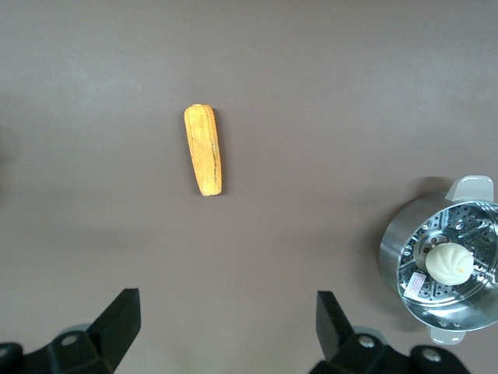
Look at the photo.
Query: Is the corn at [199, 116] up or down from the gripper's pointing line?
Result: up
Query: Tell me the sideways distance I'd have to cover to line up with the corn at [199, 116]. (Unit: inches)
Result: left 3 in
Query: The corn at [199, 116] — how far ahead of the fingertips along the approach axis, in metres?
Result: 0.34 m
